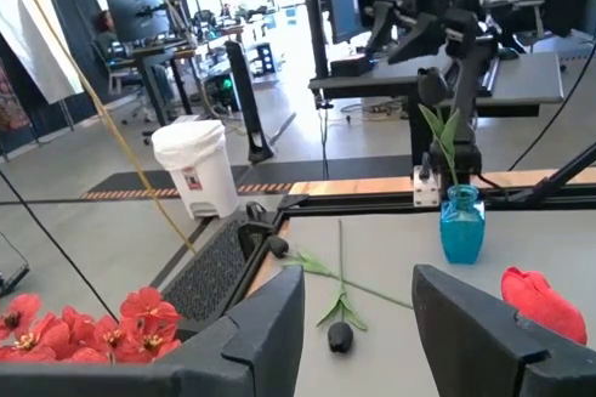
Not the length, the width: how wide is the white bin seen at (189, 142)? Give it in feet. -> Best guess: 1.2 feet.
